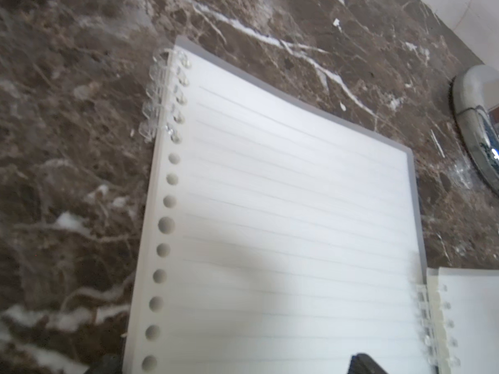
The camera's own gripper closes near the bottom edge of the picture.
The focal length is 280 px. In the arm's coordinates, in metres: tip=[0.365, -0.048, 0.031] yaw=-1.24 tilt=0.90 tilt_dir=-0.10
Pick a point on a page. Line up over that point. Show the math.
Page: pixel (278, 274)
Going straight down, the gripper lands at: (210, 361)
Offset right in the image ≈ 0.034 m
Offset up in the image ≈ 0.034 m
Image right, in the arm's axes = (cos(yaw), sin(yaw)) = (cos(-1.24), sin(-1.24)) = (0.325, -0.946)
Image up, in the arm's axes = (-sin(yaw), cos(yaw)) = (0.946, 0.325)
Move = offset right × image right + offset up × image up = 0.034 × (0.325, -0.946) + 0.034 × (0.946, 0.325) = (0.043, -0.021) m
New position = tip + move = (0.365, -0.048) + (0.043, -0.021) = (0.408, -0.069) m
Length of the move = √(0.043² + (-0.021)²) = 0.048 m
Already lined up (within 0.02 m)? 0.048 ≥ 0.02, so no
